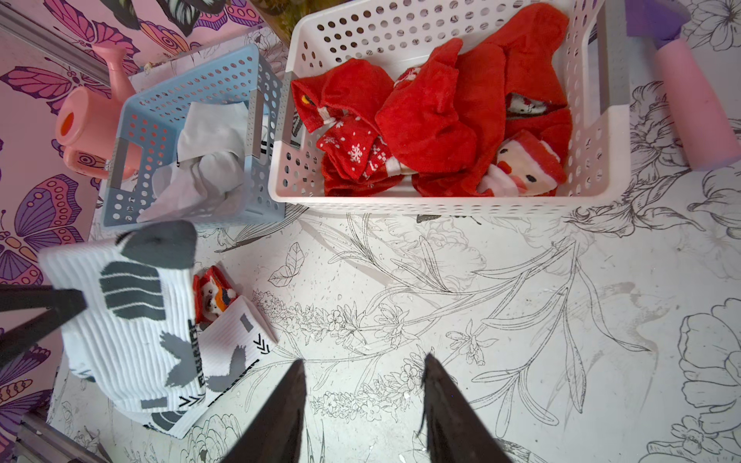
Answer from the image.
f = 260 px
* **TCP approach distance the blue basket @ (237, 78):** 366 mm
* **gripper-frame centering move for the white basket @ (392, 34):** right 31 mm and up 139 mm
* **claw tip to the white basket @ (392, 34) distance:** 335 mm
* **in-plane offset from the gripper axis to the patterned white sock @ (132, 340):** left 199 mm and down 93 mm
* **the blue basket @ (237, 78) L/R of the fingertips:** left
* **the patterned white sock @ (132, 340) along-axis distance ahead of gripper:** 95 mm
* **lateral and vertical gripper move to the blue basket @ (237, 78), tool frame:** left 186 mm and up 99 mm
